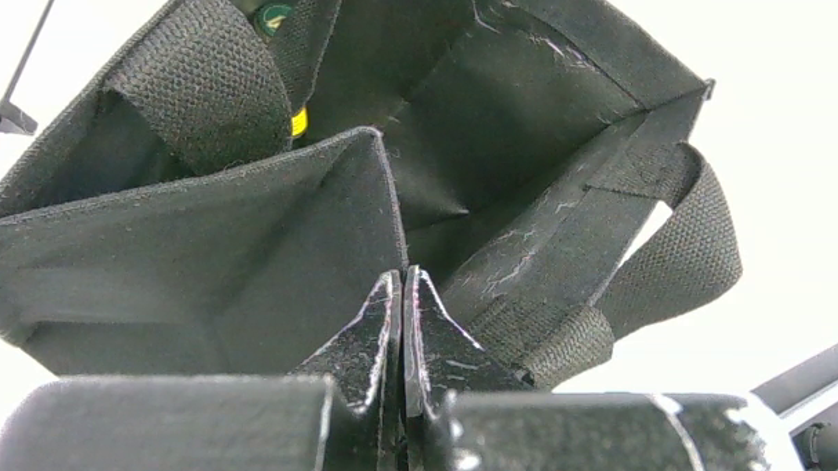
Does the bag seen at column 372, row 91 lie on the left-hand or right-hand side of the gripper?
left

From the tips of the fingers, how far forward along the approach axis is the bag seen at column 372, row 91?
roughly 20.5 centimetres

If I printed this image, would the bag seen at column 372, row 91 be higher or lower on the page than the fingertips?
higher

